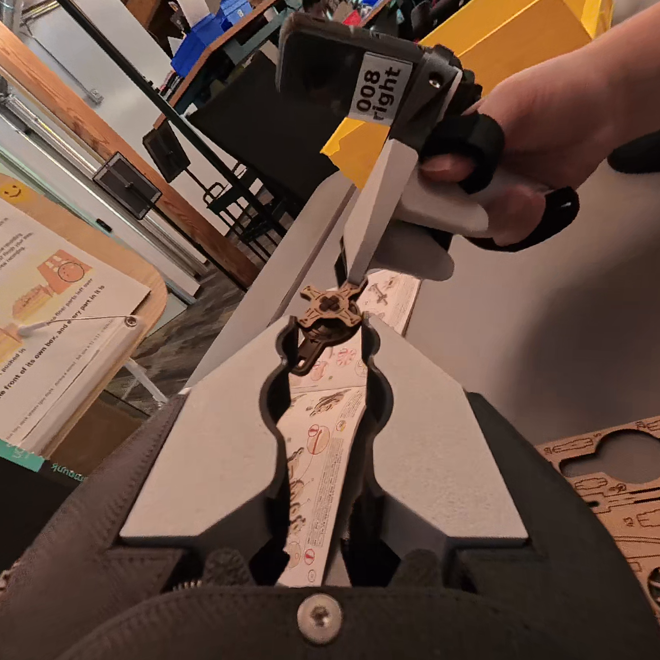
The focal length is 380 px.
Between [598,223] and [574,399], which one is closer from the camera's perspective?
[574,399]

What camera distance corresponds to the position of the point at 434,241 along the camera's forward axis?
0.699ft

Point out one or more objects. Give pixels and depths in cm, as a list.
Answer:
- small wooden assembly (328, 316): 14.3 cm
- grey table (591, 340): 21.0 cm

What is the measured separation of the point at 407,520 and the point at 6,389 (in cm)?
40.1

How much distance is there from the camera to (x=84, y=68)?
446.3 cm

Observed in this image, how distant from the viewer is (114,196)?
2.33m

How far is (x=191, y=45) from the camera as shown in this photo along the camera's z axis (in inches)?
81.50

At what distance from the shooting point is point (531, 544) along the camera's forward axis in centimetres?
6.0

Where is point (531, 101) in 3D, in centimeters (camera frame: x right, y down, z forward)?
(10.2, -11.4, 20.0)

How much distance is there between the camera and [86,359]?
1.194 ft

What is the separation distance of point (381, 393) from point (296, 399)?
24.7 centimetres

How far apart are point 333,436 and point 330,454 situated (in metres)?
0.01

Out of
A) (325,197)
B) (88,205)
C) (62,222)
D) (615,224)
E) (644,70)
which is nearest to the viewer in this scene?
(644,70)

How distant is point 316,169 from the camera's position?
3.427 feet

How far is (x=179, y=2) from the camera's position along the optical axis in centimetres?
194.5

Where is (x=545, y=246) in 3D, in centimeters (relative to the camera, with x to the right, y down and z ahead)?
(15.8, -5.9, 28.1)

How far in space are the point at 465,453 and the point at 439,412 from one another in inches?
0.51
